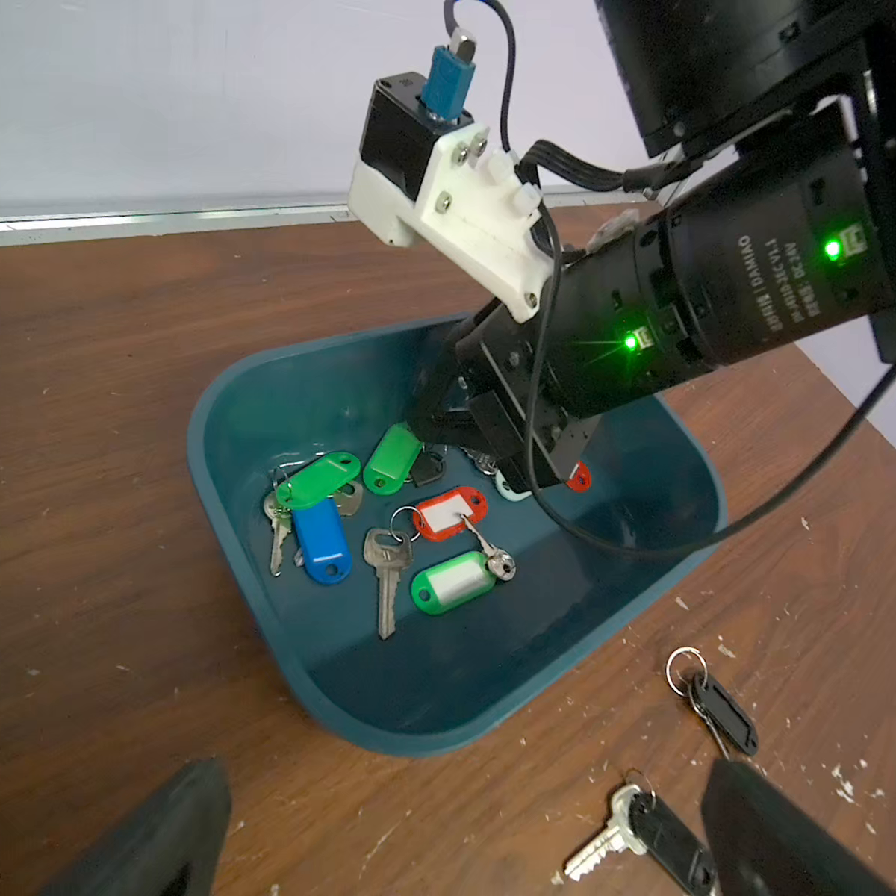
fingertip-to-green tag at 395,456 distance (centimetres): 19.8
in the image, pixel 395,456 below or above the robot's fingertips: above
